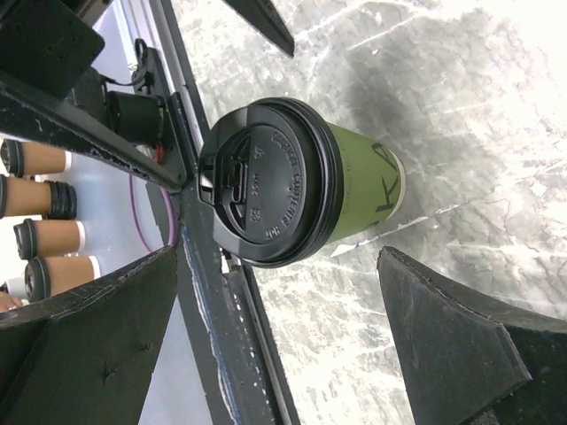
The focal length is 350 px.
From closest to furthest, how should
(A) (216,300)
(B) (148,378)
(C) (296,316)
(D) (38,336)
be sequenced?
1. (D) (38,336)
2. (B) (148,378)
3. (C) (296,316)
4. (A) (216,300)

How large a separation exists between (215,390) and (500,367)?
41.7 centimetres

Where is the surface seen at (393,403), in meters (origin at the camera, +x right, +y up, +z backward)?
(0.078, -0.146, -0.261)

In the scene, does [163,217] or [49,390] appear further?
[163,217]

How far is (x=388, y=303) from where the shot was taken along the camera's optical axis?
0.136 meters

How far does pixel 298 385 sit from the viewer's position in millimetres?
328

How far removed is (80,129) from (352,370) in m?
0.258

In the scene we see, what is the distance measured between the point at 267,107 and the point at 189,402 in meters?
0.443

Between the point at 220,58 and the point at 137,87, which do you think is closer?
the point at 220,58

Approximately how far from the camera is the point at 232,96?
0.368 m

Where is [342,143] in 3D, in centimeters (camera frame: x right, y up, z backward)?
(2.5, 3.2, -17.0)

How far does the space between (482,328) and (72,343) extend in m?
0.088

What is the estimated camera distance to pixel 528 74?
0.193 metres

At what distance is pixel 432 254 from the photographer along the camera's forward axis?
0.235 meters

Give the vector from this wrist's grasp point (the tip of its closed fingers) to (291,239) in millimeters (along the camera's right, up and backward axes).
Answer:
(6, 5, -12)

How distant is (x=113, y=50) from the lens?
556 mm

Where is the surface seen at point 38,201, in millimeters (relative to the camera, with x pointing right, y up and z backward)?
(-496, 18, -679)

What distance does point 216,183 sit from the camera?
0.625 ft

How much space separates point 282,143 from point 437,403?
0.116m

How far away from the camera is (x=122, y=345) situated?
100mm

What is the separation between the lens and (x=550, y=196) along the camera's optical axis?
189mm

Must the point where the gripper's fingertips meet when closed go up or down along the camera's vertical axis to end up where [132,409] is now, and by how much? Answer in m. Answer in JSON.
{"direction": "down", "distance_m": 0.043}

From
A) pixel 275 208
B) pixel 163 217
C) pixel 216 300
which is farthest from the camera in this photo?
pixel 163 217

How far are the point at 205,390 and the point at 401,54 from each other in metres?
0.421

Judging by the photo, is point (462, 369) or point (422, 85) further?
point (422, 85)

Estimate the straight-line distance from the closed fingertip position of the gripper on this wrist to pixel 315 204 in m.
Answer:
0.028

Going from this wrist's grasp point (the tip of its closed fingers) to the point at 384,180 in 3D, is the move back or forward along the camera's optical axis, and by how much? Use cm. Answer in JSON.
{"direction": "forward", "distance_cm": 5.9}
